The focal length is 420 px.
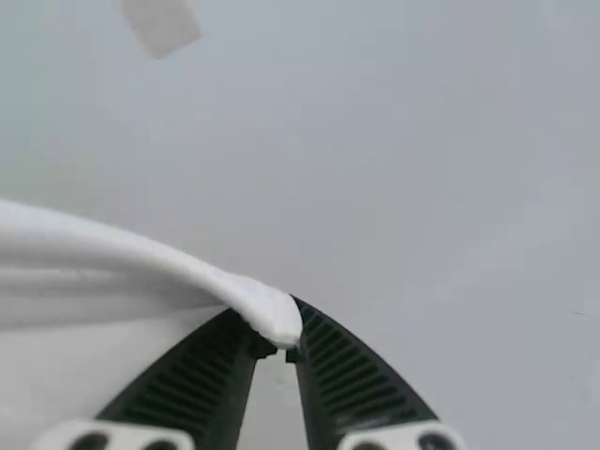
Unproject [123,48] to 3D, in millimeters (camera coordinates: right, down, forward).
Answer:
(-106, -102, 243)

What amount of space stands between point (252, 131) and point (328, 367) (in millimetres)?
188

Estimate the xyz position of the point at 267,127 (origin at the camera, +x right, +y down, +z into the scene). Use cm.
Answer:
(-2.5, -5.9, 25.8)

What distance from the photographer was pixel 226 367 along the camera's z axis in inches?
3.81

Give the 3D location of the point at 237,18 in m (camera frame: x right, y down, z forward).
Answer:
(-0.041, -0.121, 0.247)

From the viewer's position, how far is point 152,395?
0.277ft

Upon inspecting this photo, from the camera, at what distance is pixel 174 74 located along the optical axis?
9.76 inches

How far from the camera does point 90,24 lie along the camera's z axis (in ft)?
0.79

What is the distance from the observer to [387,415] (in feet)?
0.28

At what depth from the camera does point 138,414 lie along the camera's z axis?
0.08m

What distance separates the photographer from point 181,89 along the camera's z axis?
250mm

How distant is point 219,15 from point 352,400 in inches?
9.12

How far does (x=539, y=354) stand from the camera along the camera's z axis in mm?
302

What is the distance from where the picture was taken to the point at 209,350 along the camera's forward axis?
99 millimetres
